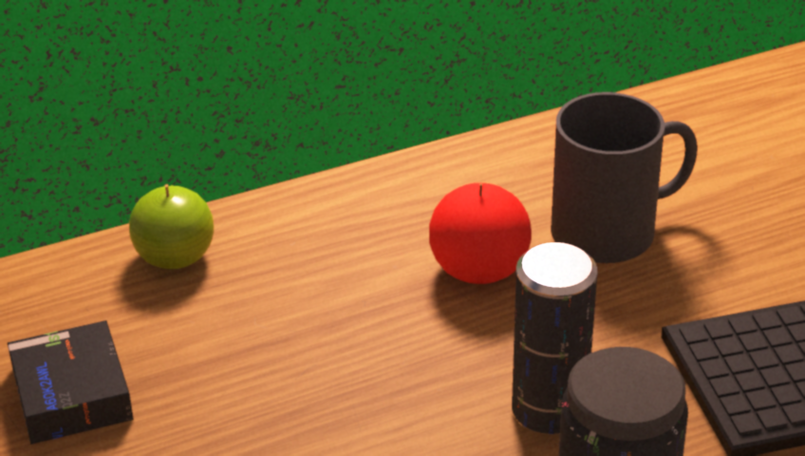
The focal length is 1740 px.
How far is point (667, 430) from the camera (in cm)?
105.3
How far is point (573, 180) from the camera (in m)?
1.318
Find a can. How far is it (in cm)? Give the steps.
Location: (550, 330)
Edges: (513, 337), (591, 340)
Span in the image = √((591 - 513)² + (340 - 337)²) = 78 px
True span ≈ 5.2 cm
Depth = focal length · true span / span in the image = 1740 · 5.2 / 78 = 116.0 cm
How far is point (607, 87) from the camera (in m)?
2.014
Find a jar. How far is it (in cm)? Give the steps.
Location: (624, 406)
Edges: (562, 401), (685, 401)
Span in the image = 685 - 562 = 123 px
True span ≈ 7.6 cm
Depth = focal length · true span / span in the image = 1740 · 7.6 / 123 = 107.5 cm
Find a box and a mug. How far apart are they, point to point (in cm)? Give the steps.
Box: at (69, 382), depth ≈ 121.7 cm
Mug: at (612, 184), depth ≈ 130.6 cm
Offset in the image plane ≈ 41.4 cm
Depth offset = 130.6 - 121.7 = 8.9 cm
Distance = √(offset in the image plane² + depth offset²) = √(41.4² + 8.9²) = 42.3 cm
